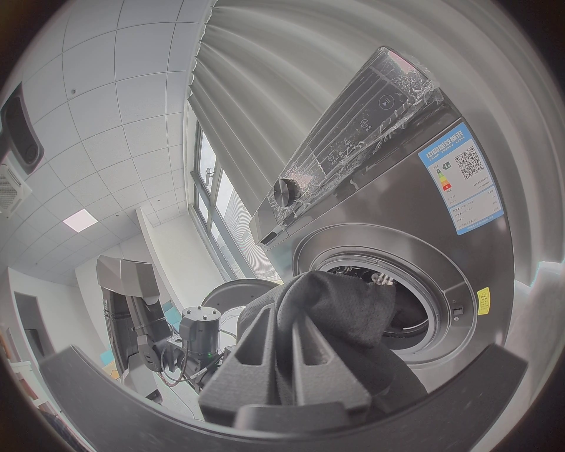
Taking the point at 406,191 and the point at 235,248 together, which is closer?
the point at 406,191

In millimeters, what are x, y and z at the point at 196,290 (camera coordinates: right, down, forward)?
(-1994, 1507, 3092)

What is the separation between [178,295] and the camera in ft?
8.713

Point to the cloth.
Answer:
(341,306)

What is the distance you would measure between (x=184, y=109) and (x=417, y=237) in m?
2.642

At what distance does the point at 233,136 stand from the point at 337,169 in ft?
3.706

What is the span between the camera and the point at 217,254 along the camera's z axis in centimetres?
353.6

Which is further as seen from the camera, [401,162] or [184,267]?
[184,267]

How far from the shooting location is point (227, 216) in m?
2.580

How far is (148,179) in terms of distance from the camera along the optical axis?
6.981 feet

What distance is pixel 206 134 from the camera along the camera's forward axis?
128.7 centimetres

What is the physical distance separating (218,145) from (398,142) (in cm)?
143.6

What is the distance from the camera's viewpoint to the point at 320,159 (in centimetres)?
22.2

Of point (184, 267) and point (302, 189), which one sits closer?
point (302, 189)

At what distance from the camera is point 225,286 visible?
0.462 metres

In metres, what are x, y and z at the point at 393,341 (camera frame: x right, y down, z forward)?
(0.294, 0.310, 0.289)

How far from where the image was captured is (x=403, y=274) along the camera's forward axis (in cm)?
19.7

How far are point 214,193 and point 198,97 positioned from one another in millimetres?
1497
